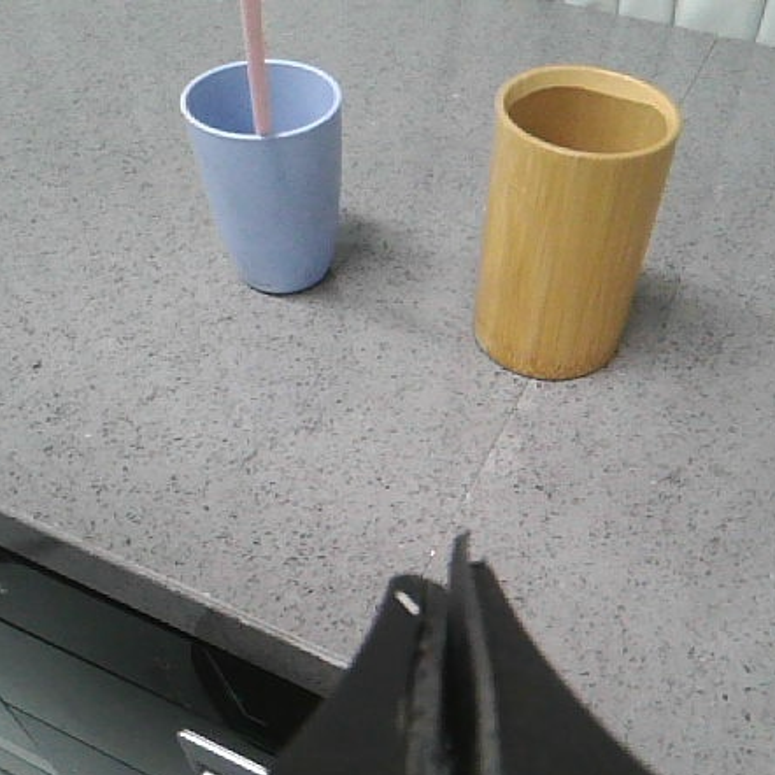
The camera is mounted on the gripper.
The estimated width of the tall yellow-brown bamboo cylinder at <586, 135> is 7.4 cm.
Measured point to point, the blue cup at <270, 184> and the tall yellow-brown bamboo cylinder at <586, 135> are 15.6 cm apart.
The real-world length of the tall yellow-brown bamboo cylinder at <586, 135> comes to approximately 14.8 cm.
